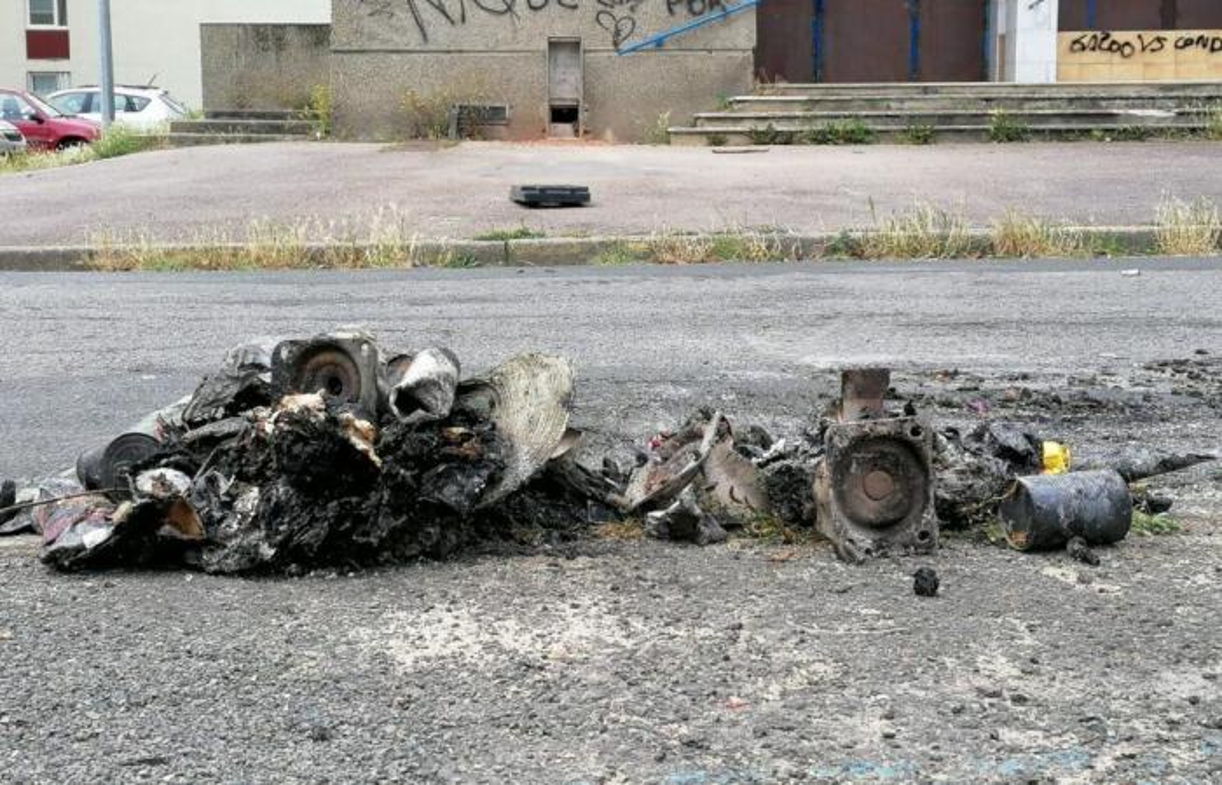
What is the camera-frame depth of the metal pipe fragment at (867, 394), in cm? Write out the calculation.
Edge pixels: (864, 367), (864, 419)
Real span parallel to the image plane ≈ 15.5 cm
Span in the image = 419 - 367 = 52 px
Focal length ≈ 1490 px
Depth = focal length · real span / span in the image = 1490 · 15.5 / 52 = 444.1 cm
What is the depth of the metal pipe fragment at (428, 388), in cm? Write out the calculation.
Edge pixels: (427, 346), (427, 420)
Real span parallel to the image plane ≈ 21.2 cm
Span in the image = 420 - 346 = 74 px
Depth = focal length · real span / span in the image = 1490 · 21.2 / 74 = 426.9 cm
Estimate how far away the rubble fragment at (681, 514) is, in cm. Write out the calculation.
Edge pixels: (644, 529), (697, 495)
Real span parallel to the image plane ≈ 17.5 cm
Span in the image = √((697 - 644)² + (529 - 495)²) = 63 px
Depth = focal length · real span / span in the image = 1490 · 17.5 / 63 = 413.9 cm
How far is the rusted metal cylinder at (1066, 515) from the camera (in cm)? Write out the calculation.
Edge pixels: (998, 516), (1132, 504)
Real span parallel to the image plane ≈ 36.7 cm
Span in the image = √((1132 - 998)² + (516 - 504)²) = 135 px
Depth = focal length · real span / span in the image = 1490 · 36.7 / 135 = 405.1 cm
